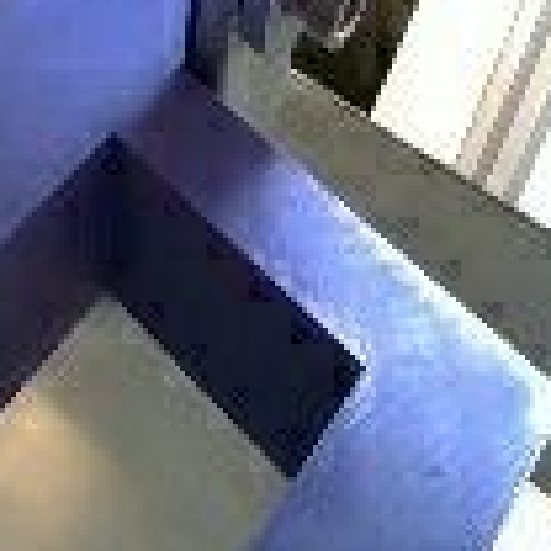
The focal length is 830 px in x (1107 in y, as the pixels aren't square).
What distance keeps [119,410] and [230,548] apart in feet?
0.251

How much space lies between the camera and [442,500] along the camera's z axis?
9.8 cm

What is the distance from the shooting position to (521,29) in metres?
0.609

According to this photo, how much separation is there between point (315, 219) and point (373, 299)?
1.1 cm

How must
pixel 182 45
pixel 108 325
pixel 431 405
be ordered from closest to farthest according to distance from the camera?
pixel 431 405 → pixel 182 45 → pixel 108 325

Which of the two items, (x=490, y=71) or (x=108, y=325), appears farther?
(x=490, y=71)

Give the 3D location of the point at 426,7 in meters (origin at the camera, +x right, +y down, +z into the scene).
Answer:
(0.115, -0.157, 0.672)

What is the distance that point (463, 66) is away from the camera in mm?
635

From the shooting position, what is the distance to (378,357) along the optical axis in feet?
0.348

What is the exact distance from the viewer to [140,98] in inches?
4.63

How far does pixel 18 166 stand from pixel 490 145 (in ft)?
1.760

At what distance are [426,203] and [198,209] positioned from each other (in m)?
0.462

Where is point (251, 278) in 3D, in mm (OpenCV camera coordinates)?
(-3, 0, 111)

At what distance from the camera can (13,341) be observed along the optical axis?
113 millimetres

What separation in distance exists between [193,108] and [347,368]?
0.035 meters

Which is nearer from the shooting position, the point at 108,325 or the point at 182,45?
the point at 182,45

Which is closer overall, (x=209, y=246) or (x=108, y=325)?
(x=209, y=246)

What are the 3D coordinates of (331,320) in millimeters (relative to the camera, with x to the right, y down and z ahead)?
(7, 4, 108)

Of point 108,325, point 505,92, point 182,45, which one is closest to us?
point 182,45

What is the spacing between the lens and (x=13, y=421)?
1.006 feet

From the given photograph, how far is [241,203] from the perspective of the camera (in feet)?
0.371

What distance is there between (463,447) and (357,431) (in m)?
0.012

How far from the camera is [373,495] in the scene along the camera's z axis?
0.317 feet
